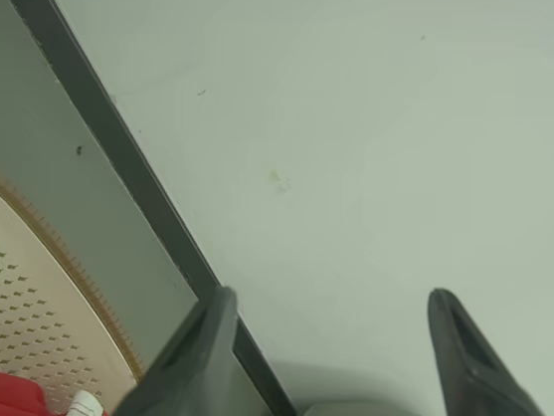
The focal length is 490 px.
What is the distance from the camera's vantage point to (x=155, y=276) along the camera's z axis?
682 mm

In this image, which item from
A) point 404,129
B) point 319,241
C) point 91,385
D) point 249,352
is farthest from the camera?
point 249,352

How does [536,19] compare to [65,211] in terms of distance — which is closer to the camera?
[536,19]

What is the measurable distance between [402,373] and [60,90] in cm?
60.7

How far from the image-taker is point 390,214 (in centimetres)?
58.8

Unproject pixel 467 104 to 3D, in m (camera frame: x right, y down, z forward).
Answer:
(0.200, -0.106, 0.502)

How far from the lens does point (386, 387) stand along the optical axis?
0.738m

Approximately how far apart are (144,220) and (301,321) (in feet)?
0.883

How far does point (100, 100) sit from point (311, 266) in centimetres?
33.1

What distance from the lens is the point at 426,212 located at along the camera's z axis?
1.879ft

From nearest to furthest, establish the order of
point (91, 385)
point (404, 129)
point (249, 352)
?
point (91, 385) → point (404, 129) → point (249, 352)

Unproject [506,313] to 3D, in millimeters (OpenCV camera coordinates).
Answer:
(311, 141, 605)

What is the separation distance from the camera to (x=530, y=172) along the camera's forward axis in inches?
20.20

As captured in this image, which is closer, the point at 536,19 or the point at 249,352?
the point at 536,19

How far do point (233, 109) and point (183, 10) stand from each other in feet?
0.361

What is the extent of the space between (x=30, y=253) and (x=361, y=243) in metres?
0.380

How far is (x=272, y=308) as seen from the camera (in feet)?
2.357

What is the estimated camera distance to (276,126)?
576 millimetres

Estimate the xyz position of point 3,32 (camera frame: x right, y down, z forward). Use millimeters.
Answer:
(-289, -184, 571)

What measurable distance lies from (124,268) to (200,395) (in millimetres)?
585

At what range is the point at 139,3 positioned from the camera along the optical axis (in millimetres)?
554

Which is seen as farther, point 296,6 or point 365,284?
point 365,284

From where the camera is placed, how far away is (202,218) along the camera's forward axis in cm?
67.3
